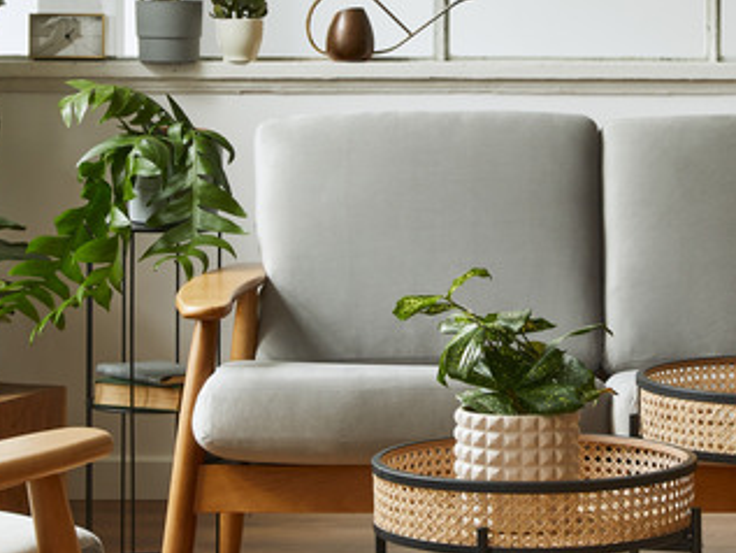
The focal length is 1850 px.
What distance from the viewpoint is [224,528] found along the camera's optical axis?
10.9 ft

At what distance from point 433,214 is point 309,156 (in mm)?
243

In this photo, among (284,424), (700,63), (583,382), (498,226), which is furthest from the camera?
(700,63)

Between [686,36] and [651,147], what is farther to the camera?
[686,36]

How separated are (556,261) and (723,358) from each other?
0.69 m

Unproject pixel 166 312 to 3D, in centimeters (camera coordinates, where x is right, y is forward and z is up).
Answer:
(-45, 414, -8)

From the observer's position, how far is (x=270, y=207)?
10.8 ft

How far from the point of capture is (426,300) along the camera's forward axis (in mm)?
2199

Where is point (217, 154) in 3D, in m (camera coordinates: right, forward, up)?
(-0.28, 3.45, 0.23)

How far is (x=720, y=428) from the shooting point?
2.19 m

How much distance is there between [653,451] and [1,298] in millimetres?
1737

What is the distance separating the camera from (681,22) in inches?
160

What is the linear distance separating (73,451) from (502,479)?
558mm

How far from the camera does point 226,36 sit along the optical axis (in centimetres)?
406

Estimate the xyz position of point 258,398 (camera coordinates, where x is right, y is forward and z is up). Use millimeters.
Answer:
(-161, 2755, -180)

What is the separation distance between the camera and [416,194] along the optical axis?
10.6 feet

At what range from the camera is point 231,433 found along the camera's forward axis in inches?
108

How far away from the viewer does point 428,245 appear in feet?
10.6

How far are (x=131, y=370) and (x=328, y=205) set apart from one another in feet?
1.59

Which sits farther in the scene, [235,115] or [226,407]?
[235,115]

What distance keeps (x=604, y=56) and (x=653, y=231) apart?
0.96 m

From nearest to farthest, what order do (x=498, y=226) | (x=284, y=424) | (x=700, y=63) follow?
(x=284, y=424)
(x=498, y=226)
(x=700, y=63)

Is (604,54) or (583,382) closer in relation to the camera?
(583,382)
